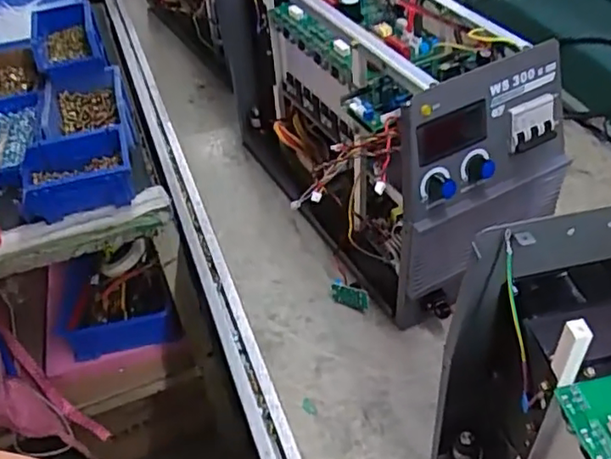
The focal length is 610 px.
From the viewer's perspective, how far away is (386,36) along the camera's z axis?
68.5 centimetres

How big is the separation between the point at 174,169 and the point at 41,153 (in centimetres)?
20.1

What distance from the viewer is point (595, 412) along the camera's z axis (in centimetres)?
37.0

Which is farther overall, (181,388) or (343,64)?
(181,388)

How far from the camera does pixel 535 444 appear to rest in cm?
44.3

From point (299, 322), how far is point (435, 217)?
0.760ft

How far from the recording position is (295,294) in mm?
772

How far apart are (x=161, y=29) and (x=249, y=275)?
0.766 meters

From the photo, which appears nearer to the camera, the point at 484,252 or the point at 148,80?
the point at 484,252

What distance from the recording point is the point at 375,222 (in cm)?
79.3

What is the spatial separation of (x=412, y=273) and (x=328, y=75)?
265mm

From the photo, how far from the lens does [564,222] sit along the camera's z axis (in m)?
0.418

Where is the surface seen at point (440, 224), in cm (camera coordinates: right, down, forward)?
(13.3, -0.5, 59.6)

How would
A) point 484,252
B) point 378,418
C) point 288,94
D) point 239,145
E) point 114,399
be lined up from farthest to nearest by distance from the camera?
point 114,399 > point 239,145 > point 288,94 > point 378,418 > point 484,252

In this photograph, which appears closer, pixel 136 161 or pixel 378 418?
pixel 378 418

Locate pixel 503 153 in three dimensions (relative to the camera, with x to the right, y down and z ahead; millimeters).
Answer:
(196, -75, 599)

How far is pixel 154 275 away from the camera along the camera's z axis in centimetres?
118.5

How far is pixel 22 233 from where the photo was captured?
2.785 ft

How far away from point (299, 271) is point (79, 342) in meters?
0.513

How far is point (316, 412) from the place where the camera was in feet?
2.132

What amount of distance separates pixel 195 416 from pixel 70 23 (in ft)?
2.730

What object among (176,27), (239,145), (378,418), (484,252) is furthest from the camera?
(176,27)

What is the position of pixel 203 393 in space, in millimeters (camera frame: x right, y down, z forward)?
(-221, 353, 1309)
